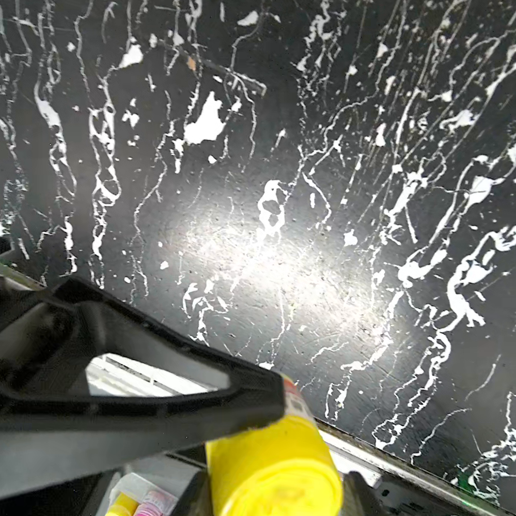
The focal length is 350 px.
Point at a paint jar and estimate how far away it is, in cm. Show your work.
Location: (270, 468)
Edge pixels: (213, 501), (327, 446)
Size in the image = sqrt((327 - 213)^2 + (501 - 446)^2) = 127 px
Physical size: about 3.0 cm
Depth = focal length * physical size / size in the image = 350 * 3.0 / 127 = 8.3 cm
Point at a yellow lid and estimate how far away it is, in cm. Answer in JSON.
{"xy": [122, 509], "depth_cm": 45.5}
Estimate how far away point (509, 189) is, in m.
0.25
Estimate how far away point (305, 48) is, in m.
0.25
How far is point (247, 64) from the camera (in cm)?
25.8
